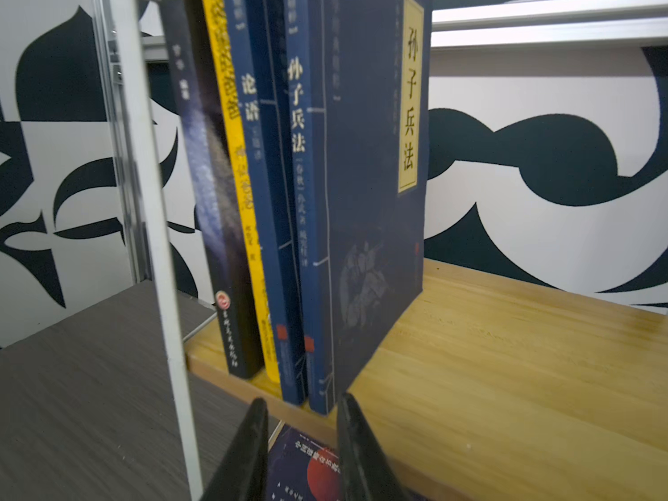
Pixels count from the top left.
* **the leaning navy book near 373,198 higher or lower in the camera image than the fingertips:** higher
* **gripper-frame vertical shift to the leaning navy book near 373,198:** 0.04 meters up
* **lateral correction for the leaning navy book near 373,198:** right
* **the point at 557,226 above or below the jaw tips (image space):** above
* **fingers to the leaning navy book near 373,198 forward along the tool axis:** 0.07 meters
